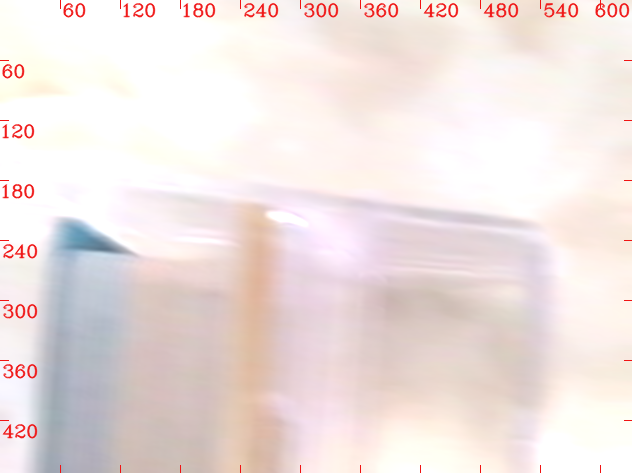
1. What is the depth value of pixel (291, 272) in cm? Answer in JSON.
{"estimate_cm": 16.1}
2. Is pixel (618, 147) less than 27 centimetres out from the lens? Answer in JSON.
{"estimate": true}
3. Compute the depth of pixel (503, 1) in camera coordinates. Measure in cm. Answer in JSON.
{"estimate_cm": 17.2}
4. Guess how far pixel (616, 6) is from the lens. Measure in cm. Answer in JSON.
{"estimate_cm": 17.4}
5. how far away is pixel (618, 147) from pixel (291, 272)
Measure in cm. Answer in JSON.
{"estimate_cm": 6.3}
